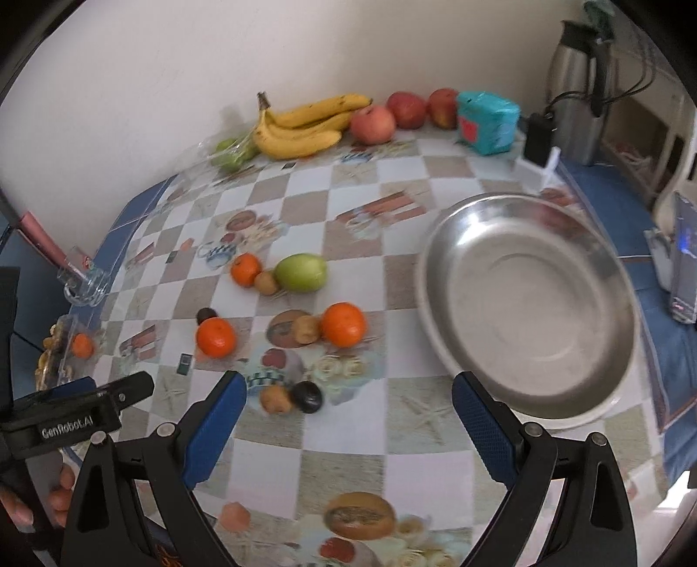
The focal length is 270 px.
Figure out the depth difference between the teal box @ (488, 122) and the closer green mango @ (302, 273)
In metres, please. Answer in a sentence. The difference in camera distance, the teal box @ (488, 122) minus the green mango @ (302, 273), is 0.04m.
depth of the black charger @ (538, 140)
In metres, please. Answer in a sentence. In camera coordinates, the black charger @ (538, 140) has a depth of 0.22m.
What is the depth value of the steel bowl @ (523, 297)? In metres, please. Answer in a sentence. The depth of the steel bowl @ (523, 297) is 0.21m.
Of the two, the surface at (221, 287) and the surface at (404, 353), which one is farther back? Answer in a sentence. Of the surface at (221, 287) and the surface at (404, 353), the one farther from the camera is the surface at (221, 287).
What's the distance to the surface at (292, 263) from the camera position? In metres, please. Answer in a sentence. In camera coordinates, the surface at (292, 263) has a depth of 0.24m.
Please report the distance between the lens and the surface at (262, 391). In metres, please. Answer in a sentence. From the lens, the surface at (262, 391) is about 0.20m away.
